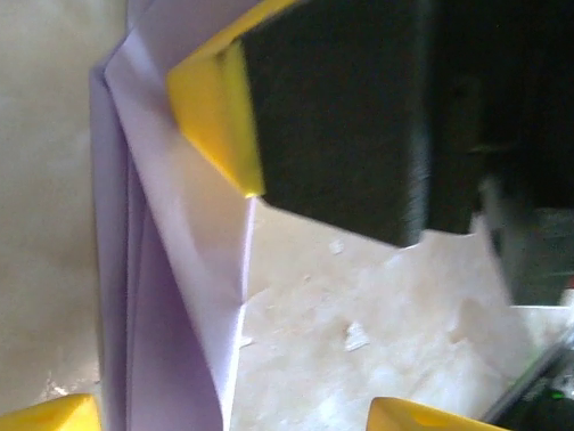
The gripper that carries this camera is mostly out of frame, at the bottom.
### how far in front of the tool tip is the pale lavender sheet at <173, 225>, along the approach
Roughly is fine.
Something like 5 centimetres.

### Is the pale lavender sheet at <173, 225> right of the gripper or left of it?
The pale lavender sheet at <173, 225>? left.

